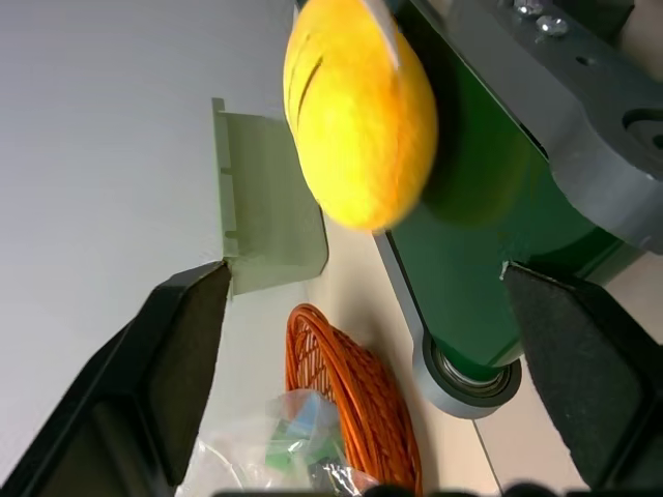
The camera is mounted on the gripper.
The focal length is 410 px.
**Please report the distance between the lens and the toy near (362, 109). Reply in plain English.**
Seen from the camera, the toy near (362, 109) lies at a depth of 10.6 cm.

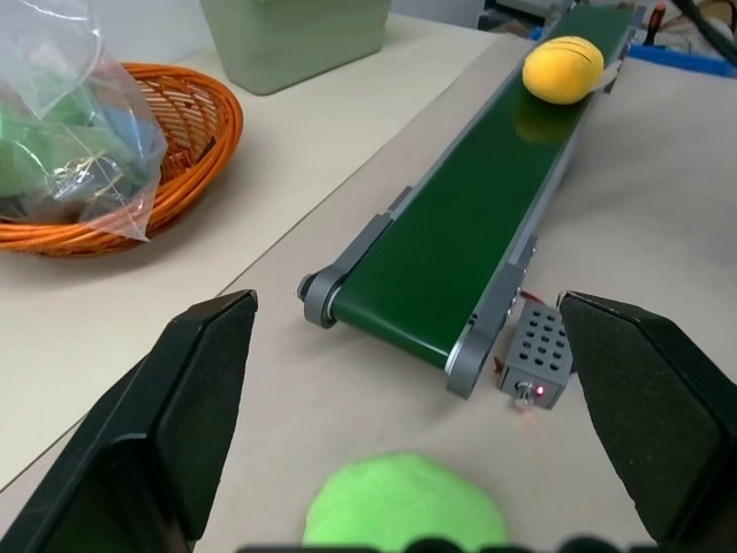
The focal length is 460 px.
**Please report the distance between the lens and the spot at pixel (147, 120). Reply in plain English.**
Seen from the camera, the spot at pixel (147, 120) lies at a depth of 39.3 cm.

